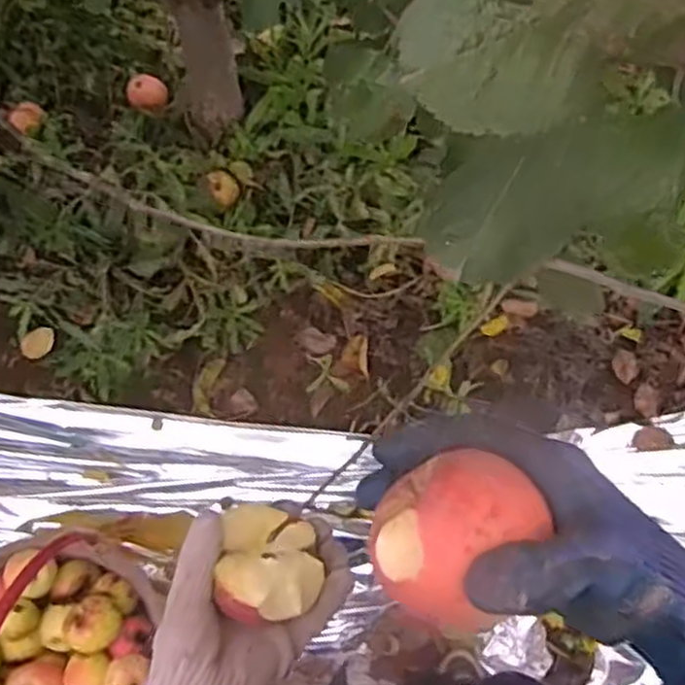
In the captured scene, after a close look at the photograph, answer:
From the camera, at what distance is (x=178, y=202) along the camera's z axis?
1.293 m

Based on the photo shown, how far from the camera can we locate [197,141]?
150.3cm

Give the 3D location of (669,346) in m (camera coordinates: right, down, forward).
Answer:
(0.543, 0.007, 1.283)

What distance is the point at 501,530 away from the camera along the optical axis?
31.4 cm

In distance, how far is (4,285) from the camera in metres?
1.336

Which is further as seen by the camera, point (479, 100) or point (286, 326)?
point (286, 326)

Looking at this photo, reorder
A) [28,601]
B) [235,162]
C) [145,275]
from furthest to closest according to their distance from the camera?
[235,162] > [145,275] > [28,601]

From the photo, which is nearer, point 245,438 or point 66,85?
point 245,438

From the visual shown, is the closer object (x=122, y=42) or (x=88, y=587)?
(x=88, y=587)

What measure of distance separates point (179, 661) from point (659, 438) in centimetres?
101.4

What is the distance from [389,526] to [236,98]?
1.287 metres

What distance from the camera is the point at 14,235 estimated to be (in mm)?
1448

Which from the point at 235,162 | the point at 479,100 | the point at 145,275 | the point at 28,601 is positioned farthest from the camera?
the point at 235,162

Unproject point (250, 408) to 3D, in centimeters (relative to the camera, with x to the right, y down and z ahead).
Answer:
(-16.2, 11.6, 135.9)

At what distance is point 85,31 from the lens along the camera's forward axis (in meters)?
1.614

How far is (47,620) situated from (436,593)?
1020 mm

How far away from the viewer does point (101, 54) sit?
1558 millimetres

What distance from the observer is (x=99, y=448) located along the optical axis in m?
1.364

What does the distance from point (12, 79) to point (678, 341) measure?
4.548 ft

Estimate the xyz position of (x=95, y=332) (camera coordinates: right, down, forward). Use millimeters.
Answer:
(-429, -17, 1350)

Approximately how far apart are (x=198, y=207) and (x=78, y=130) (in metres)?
0.401

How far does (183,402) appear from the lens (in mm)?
1358

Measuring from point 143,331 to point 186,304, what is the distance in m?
0.085
